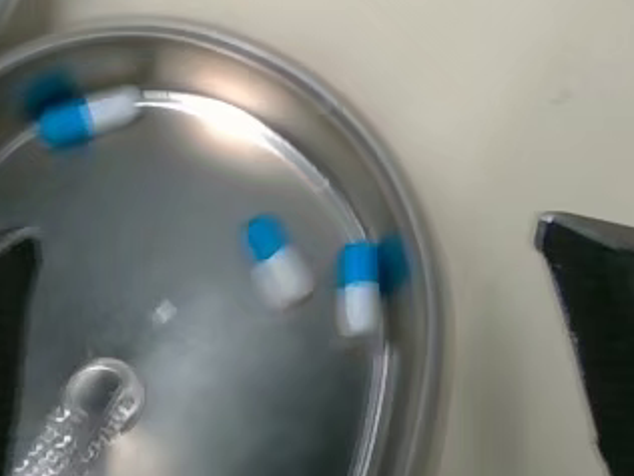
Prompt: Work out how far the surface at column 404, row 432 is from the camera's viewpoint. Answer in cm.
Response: Around 14.5 cm.

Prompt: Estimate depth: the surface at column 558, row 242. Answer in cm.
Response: It's 10.2 cm away.

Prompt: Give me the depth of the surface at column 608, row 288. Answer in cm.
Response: About 9.0 cm from the camera.

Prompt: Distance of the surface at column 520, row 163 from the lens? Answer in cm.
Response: Approximately 18.7 cm.

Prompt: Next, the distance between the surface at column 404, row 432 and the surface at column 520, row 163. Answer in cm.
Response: roughly 7.4 cm

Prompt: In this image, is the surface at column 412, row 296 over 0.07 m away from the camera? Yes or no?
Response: Yes.

